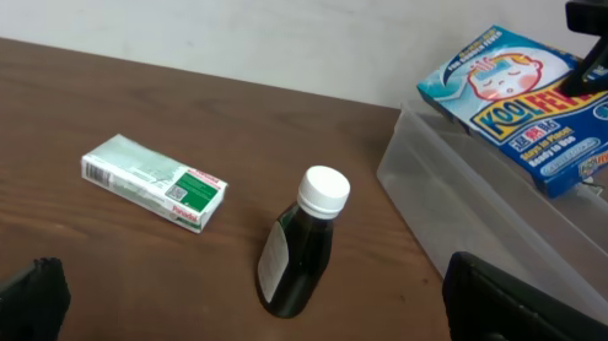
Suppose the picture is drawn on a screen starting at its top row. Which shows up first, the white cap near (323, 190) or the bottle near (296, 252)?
the white cap

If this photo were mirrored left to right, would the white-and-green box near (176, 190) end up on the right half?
yes

